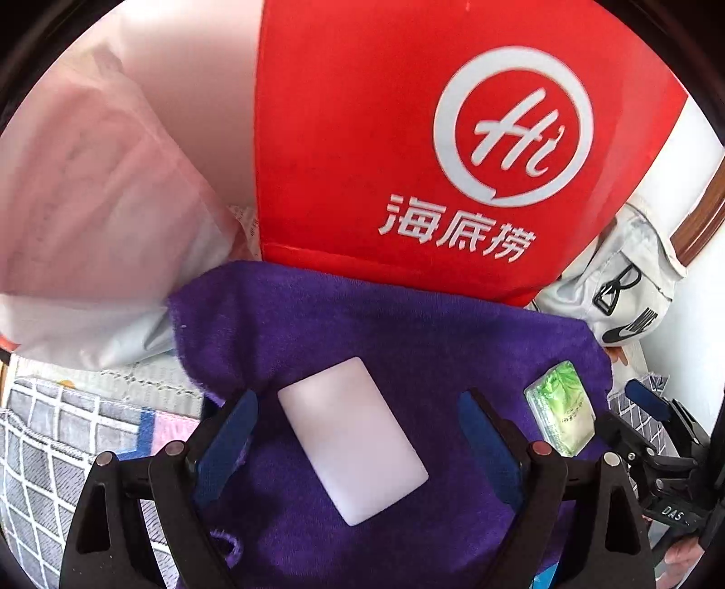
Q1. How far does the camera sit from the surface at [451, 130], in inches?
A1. Somewhere near 3.6 inches.

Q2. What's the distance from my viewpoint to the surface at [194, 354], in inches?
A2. Its depth is about 4.6 inches.

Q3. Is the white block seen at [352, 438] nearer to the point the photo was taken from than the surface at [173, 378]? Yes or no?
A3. Yes

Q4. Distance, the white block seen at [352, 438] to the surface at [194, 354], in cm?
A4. Straight line: 8.7 centimeters.

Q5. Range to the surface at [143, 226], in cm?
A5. About 9.2 centimeters.

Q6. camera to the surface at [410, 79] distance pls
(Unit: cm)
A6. Its depth is about 7.4 centimeters.

